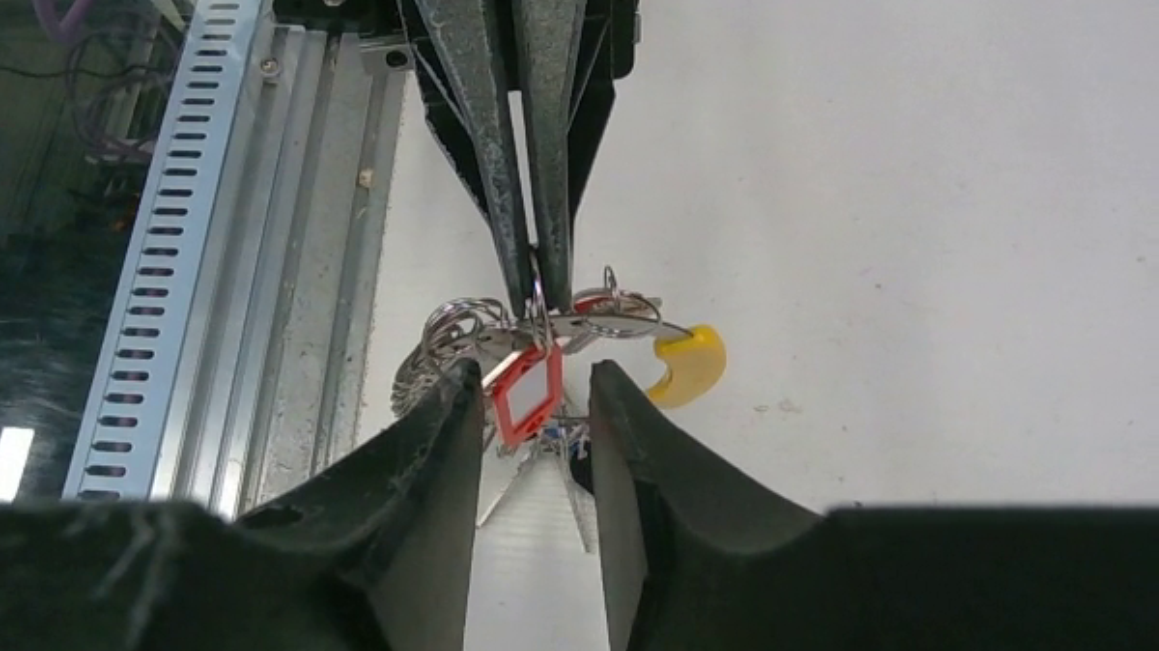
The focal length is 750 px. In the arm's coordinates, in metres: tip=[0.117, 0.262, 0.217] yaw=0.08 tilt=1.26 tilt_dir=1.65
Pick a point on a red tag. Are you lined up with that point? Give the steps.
Red tag: pixel (526, 393)
Where the gripper would land, going straight down: (532, 420)
Gap right in the picture ≈ -0.002 m
Gap up in the picture ≈ 0.005 m
Picture right, in the arm's axes = (cos(yaw), sin(yaw)) = (cos(0.08), sin(0.08)) = (0.997, 0.080)
Picture up, in the arm's axes = (-sin(yaw), cos(yaw)) = (-0.080, 0.997)
Move = gap right · picture right + gap up · picture up = -0.002 · (0.997, 0.080) + 0.005 · (-0.080, 0.997) = (-0.002, 0.005) m
New position = tip + move = (0.117, 0.262) + (-0.002, 0.005) = (0.115, 0.267) m
Distance to move = √((-0.002)² + 0.005²) = 0.005 m
Lined up (within 0.02 m)? 0.005 < 0.02, so yes
